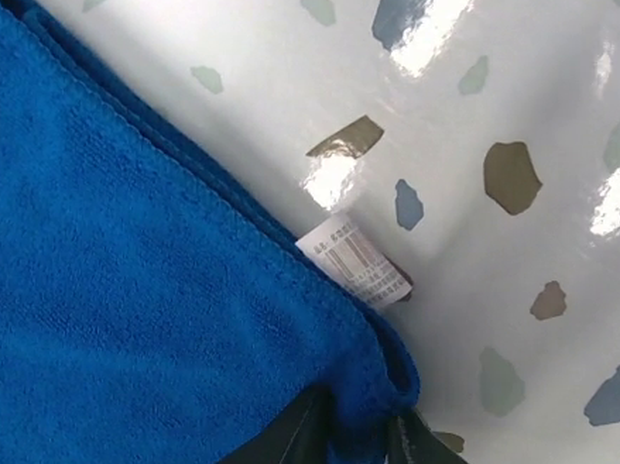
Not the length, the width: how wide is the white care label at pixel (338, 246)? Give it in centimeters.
1.3 cm
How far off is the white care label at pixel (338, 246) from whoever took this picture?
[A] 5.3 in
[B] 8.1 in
A
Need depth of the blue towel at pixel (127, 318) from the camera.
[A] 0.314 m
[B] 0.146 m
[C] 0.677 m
B
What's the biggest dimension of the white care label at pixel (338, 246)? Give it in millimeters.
26 mm
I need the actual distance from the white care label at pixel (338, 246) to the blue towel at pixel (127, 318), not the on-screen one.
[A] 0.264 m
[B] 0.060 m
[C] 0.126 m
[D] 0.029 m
B
